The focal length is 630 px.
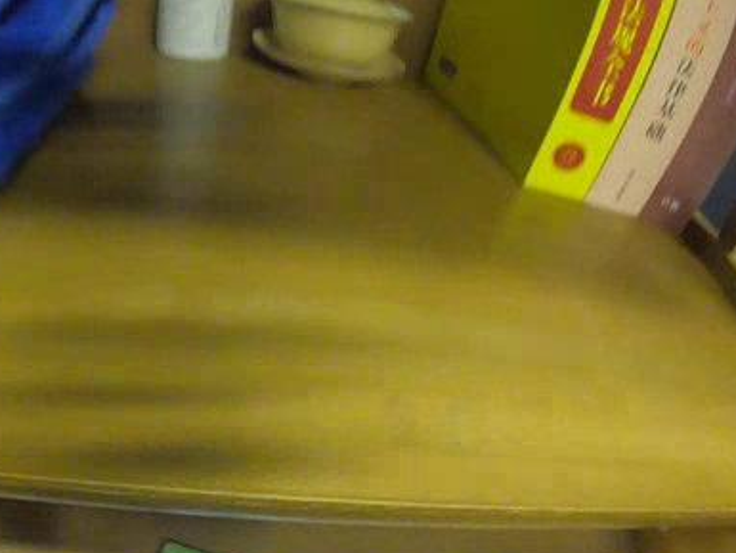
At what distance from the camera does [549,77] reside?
0.304 meters

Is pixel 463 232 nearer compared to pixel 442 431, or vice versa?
pixel 442 431

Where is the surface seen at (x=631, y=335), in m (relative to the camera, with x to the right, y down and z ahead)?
(0.106, 0.019, 0.235)

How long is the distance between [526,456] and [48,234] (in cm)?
16.8

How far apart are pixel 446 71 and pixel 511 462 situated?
0.346 metres

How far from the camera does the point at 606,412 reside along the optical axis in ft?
0.624

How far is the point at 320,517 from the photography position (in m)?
0.136

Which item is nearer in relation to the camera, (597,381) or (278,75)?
(597,381)

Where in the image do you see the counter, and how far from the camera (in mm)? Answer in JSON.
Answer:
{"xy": [194, 354], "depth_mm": 159}

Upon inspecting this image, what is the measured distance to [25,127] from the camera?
209mm

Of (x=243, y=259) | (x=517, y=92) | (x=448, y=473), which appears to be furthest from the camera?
(x=517, y=92)

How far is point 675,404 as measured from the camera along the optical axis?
208 millimetres

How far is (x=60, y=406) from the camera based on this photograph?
0.133 metres

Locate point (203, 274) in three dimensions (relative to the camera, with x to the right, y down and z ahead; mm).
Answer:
(-50, -1, 189)

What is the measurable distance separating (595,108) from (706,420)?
0.180m

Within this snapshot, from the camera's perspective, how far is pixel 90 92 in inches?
12.17

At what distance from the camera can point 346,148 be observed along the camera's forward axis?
305 mm
